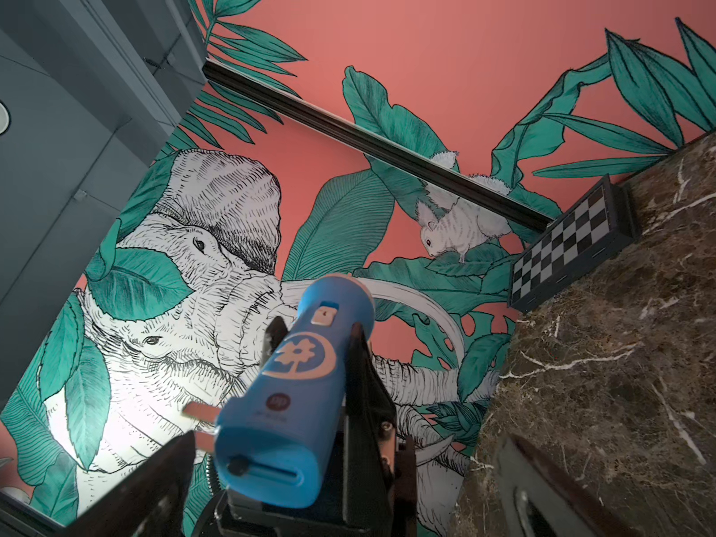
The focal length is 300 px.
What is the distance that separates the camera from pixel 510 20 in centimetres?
44.1

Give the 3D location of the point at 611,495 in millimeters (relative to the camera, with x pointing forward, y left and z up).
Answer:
(331, -272, -227)

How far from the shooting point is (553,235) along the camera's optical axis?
1.947 ft

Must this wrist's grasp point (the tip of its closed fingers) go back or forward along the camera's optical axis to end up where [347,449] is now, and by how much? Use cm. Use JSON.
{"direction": "forward", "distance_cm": 3.2}

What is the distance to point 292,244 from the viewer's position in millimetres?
719

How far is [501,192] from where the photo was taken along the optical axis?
741mm

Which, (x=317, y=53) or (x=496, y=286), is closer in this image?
(x=317, y=53)

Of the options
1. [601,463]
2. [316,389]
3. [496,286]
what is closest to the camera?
[316,389]

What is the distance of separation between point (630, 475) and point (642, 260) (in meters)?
0.257

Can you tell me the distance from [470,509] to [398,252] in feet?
1.595

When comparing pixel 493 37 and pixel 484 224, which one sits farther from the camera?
pixel 484 224

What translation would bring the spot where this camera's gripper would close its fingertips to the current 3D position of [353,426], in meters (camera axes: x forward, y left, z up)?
(0.031, -0.002, -0.009)

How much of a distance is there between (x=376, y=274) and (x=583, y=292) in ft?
1.271

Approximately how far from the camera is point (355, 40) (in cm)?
57.0

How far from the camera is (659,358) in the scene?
35.0cm

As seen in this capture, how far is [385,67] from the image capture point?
1.934 feet

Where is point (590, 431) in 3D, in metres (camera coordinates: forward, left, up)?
(0.388, -0.291, -0.192)

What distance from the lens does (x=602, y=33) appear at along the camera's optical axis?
16.12 inches

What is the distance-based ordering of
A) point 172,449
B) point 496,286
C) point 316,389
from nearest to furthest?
1. point 172,449
2. point 316,389
3. point 496,286

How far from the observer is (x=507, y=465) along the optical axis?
0.087 m

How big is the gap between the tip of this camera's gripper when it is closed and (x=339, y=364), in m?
0.034

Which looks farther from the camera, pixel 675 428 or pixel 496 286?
pixel 496 286

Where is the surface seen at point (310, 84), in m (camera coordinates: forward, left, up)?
(0.712, 0.113, 0.402)

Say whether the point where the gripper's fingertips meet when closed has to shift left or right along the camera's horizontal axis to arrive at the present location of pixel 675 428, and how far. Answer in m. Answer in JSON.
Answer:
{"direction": "right", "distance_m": 0.314}

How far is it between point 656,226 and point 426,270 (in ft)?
1.271

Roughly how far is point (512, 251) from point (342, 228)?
1.371 feet

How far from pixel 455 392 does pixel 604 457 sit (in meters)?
0.328
